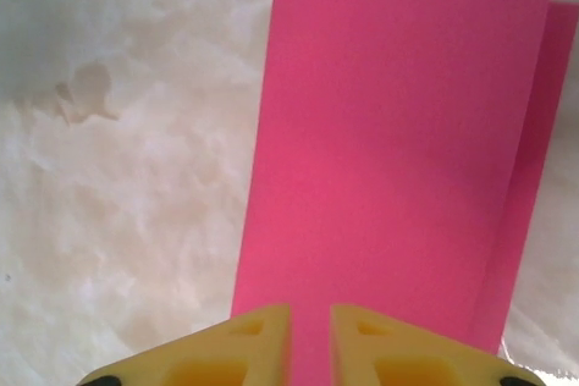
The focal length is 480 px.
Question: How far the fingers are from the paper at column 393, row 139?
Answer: 7.2 cm.

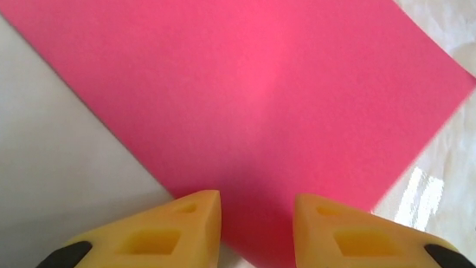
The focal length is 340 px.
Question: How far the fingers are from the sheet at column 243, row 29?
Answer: 5.2 cm.

